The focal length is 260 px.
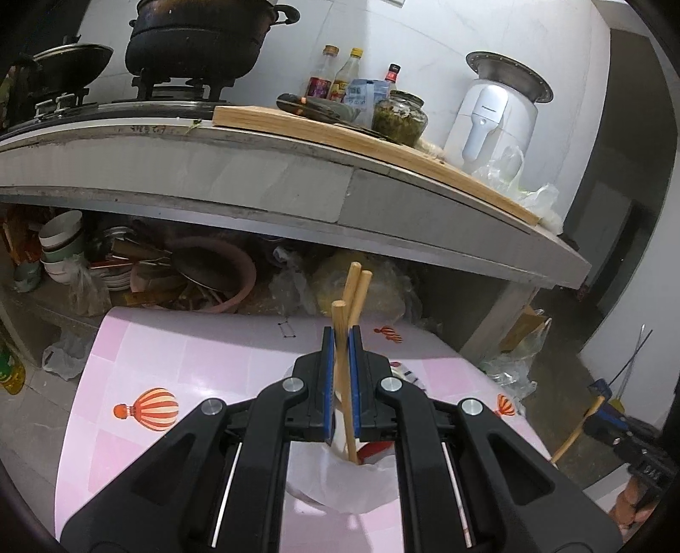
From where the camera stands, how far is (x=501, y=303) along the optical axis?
0.46 metres

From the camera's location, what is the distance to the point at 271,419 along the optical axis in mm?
65

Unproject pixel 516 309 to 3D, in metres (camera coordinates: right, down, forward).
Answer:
(0.394, 0.089, 0.490)

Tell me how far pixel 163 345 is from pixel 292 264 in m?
0.33

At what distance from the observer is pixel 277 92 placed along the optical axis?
0.59 meters

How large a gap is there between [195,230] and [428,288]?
0.64 m

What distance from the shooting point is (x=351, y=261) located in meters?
0.54

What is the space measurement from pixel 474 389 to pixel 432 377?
0.10m

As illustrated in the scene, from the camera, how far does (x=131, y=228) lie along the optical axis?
1.546ft

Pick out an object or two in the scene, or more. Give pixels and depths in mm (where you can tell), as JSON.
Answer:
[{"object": "white plastic bag", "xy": [340, 484], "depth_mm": 132}, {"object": "wooden chopstick", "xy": [338, 315]}]

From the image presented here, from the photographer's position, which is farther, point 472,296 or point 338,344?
point 472,296

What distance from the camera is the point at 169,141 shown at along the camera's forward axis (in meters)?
0.17

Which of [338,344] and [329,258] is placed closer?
[338,344]

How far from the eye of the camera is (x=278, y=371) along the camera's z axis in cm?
34.7

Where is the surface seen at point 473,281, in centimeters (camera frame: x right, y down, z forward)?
(29.4, 2.5, 53.2)

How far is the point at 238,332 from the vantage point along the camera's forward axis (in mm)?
371

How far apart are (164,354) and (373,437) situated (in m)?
0.35

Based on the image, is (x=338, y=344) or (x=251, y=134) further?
(x=251, y=134)
